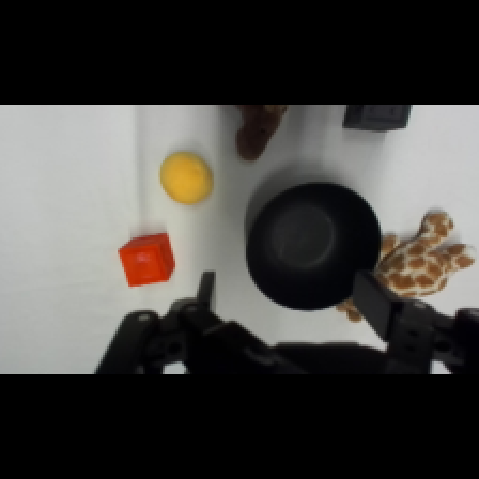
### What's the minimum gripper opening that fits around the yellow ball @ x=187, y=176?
It's about 62 mm across.

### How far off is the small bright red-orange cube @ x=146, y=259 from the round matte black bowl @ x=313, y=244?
My estimate is 241 mm.

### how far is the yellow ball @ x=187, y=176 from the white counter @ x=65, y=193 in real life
Looks like 194 mm.

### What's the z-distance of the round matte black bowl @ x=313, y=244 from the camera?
392 mm from the camera.

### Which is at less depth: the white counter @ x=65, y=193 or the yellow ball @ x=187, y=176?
the yellow ball

